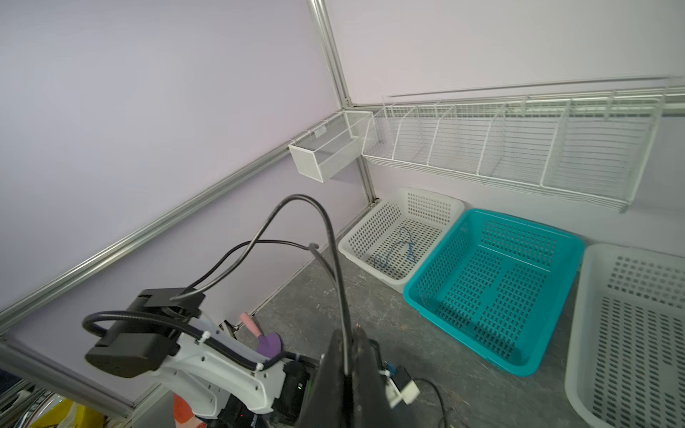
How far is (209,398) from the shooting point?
1.326ft

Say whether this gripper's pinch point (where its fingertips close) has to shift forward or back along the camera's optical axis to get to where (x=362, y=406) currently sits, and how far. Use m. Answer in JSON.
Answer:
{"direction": "back", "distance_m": 0.036}

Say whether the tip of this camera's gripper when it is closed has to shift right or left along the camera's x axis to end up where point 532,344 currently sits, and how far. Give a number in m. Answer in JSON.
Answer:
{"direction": "right", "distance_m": 0.351}

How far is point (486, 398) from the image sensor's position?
0.462 metres

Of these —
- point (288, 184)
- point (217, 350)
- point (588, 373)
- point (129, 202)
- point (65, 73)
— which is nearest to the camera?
point (217, 350)

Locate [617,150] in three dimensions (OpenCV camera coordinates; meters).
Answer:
(0.509, -0.096, 0.451)

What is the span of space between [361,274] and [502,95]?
1.921 feet

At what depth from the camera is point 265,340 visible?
69.9 cm

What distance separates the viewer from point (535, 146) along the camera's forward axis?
54.3 centimetres

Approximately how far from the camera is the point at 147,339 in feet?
0.952

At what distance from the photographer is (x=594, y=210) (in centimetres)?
53.4

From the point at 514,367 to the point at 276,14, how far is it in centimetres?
95.1

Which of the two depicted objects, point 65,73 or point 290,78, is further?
point 290,78

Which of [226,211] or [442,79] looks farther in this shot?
[226,211]

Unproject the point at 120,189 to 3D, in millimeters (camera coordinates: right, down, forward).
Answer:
(-527, -36, 559)

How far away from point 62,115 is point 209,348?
1.765 feet

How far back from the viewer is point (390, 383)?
41.6 cm

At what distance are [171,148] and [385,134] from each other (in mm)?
631

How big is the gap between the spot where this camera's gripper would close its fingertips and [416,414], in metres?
0.529

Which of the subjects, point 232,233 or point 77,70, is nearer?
point 77,70

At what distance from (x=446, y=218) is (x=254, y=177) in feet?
2.073

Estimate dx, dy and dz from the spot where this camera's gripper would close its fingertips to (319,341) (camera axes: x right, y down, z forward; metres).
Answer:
(-0.072, 0.297, 0.560)

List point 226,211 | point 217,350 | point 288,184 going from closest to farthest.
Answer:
point 217,350, point 226,211, point 288,184

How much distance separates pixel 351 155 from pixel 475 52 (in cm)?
39.9

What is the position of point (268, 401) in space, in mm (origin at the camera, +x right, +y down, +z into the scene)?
(-116, 273, 357)

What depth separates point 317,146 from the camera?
0.845 metres

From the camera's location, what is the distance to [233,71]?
65.3 cm
